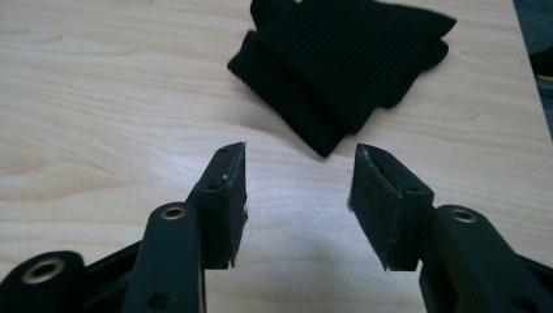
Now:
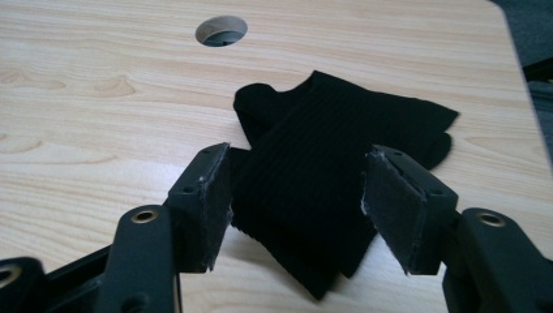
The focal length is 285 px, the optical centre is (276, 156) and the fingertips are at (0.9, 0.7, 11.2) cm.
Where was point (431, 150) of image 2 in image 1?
[427, 50]
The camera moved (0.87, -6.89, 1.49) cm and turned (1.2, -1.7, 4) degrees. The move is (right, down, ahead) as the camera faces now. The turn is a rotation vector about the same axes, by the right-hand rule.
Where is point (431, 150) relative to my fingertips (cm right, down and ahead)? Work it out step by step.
Match in image 1: (427, 50)
Lens distortion: small
Corrected for the turn = (427, 50) rotated by (-1.2, 1.7, -4) degrees = (429, 45)
Shift in y = 45 - 150 = -105 px
Pixels from centre = 45 - 156 = -111 px
Depth = (focal length * move down - pixels from centre * move ahead) / shift = (285 * (-6.89) - (-111) * 1.49) / (-105) = (-1963.65 - (-165.39)) / (-105) = -1798.26 / (-105) = 17.1 cm
Right of the camera = (x - centre x) * depth / focal length = (431 - 276) * 17.1 / 285 = 9.3 cm
Down from the camera = (y - centre y) * depth / focal length = (150 - 156) * 17.1 / 285 = -0.4 cm
Offset = (right, down, depth) - fingertips = (9.3, -0.4, 17.1) - (0.9, 0.7, 11.2) = (8.4, -1.1, 5.9) cm
Between the fingers? no
